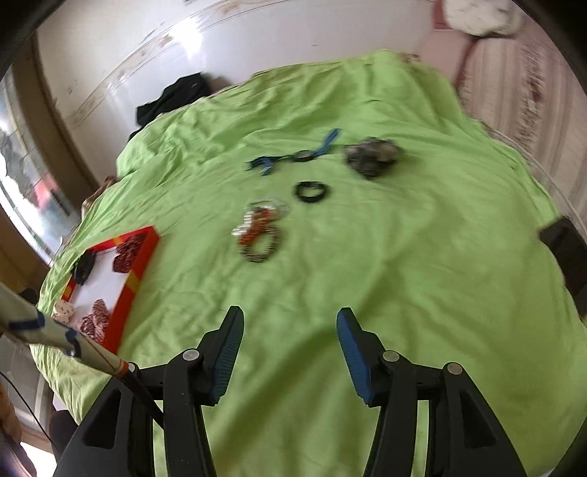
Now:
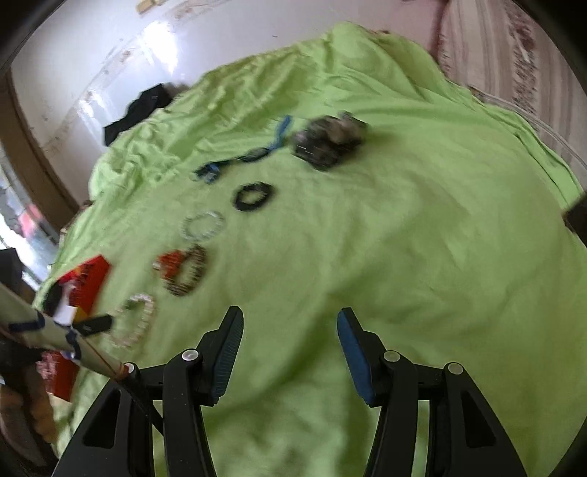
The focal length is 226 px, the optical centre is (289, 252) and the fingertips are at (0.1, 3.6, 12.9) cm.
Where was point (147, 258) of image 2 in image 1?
[212, 231]
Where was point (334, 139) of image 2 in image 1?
[380, 158]
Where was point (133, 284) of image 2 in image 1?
[200, 252]
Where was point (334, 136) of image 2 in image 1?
[381, 156]
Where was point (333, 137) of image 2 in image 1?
[379, 157]
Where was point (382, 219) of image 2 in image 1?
[412, 221]
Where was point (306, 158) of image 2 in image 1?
[357, 168]
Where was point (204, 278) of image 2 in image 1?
[280, 249]
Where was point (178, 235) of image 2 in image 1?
[243, 214]
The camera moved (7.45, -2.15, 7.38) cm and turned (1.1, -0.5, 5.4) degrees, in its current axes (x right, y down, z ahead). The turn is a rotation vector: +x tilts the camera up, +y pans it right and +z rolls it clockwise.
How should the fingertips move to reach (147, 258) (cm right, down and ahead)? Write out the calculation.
Same point in image 1: (212, 231)
Lens distortion: too large to triangulate
Depth by eye ≈ 26.5 cm
Right of the camera ≈ -19.5 cm
Down from the camera ≈ 0.9 cm
Offset = (right, down, depth) − fingertips = (-19.5, 0.9, 26.5) − (0.1, 3.6, 12.9) = (-19.6, -2.7, 13.6) cm
Is that point where the fingertips would close? no
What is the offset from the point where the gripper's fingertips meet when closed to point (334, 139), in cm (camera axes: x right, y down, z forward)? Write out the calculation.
Same point in image 1: (380, 158)
Lens distortion: too large to triangulate
Depth by eye ≈ 21.5 cm
Right of the camera ≈ 4.7 cm
Down from the camera ≈ -12.0 cm
Offset = (right, down, depth) − fingertips = (4.7, -12.0, 21.5) − (0.1, 3.6, 12.9) = (4.6, -15.6, 8.6) cm
Is that point where the fingertips would close? no
